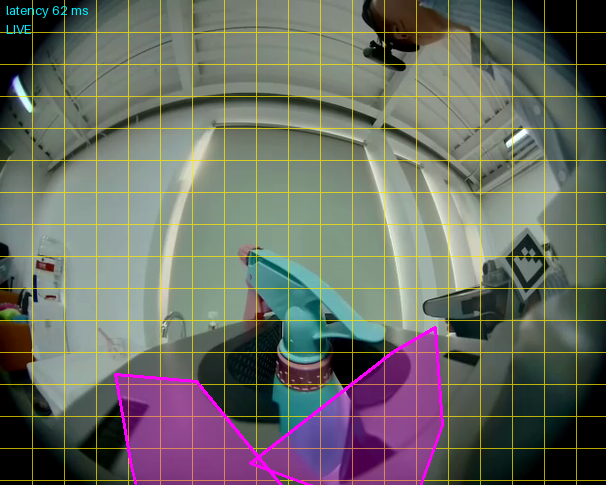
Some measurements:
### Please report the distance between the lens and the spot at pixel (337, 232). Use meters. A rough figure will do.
0.95 metres

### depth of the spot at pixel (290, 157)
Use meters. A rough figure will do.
1.07 metres

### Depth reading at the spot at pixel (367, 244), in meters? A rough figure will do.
0.98 metres

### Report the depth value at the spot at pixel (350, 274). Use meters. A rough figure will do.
0.88 metres

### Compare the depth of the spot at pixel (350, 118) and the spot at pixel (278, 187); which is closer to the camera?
The spot at pixel (278, 187)

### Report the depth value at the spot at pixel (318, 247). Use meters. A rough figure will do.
0.88 metres

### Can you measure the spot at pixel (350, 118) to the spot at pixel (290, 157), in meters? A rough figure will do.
0.88 metres

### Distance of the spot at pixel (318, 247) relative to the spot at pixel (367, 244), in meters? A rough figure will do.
0.38 metres

